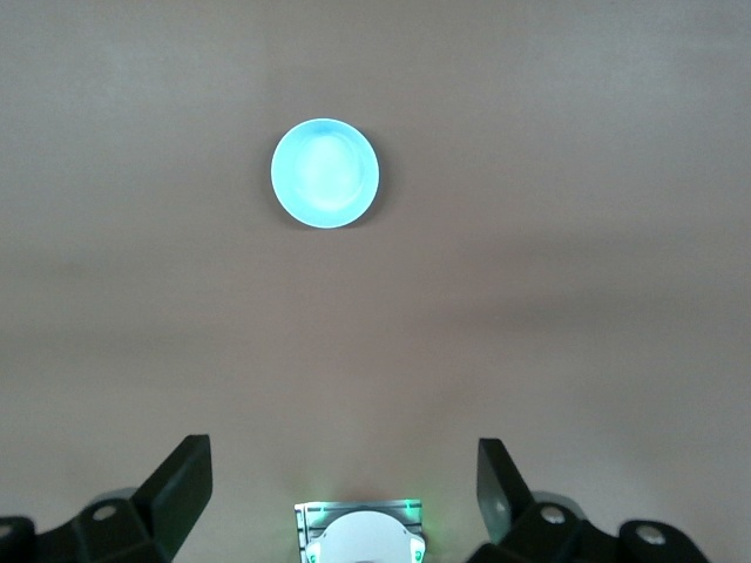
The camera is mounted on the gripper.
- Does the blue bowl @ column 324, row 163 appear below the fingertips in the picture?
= no
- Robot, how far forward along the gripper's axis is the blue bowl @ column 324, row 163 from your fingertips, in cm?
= 40.4
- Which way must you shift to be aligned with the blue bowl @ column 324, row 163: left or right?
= left
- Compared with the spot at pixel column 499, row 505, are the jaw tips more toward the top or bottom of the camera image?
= top
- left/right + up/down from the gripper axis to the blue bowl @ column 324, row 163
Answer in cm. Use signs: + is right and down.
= (-5.0, -15.8)
